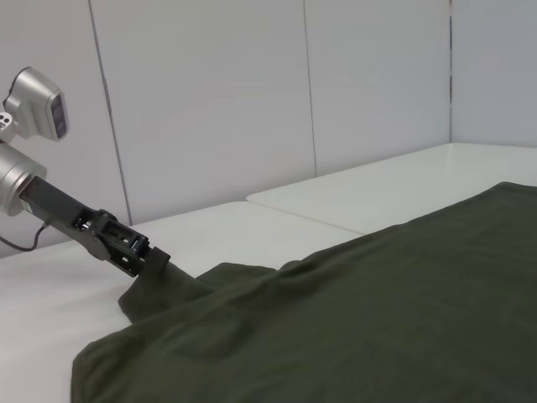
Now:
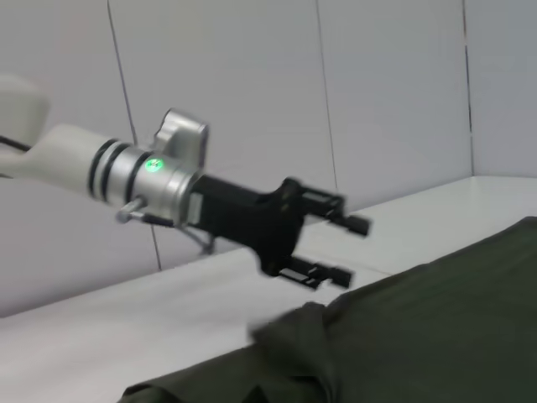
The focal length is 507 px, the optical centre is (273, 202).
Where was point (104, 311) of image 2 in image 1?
[71, 263]
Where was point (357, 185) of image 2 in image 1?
[334, 147]
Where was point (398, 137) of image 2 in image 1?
[378, 99]
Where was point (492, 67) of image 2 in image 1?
[476, 32]
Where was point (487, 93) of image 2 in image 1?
[469, 58]
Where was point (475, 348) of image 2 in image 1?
[444, 305]
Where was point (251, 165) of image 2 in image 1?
[227, 122]
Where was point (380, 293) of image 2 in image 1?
[352, 252]
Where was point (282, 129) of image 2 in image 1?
[260, 85]
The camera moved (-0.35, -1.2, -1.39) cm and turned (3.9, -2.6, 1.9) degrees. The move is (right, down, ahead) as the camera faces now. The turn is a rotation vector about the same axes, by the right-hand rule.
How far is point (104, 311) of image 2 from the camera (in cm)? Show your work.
In image 1: (71, 263)
Lens distortion: small
Without the rotation = (71, 263) rotated by (-3.9, 2.6, -1.9) degrees = (98, 303)
Parallax in y = 303 − 311 = -8 px, too small to triangulate
Depth ≈ 67.2 cm
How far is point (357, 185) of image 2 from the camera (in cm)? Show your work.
In image 1: (334, 147)
Lens distortion: small
Without the rotation = (334, 147) rotated by (-3.9, 2.6, -1.9) degrees = (356, 179)
Parallax in y = 179 − 185 = -6 px, too small to triangulate
Depth ≈ 104.4 cm
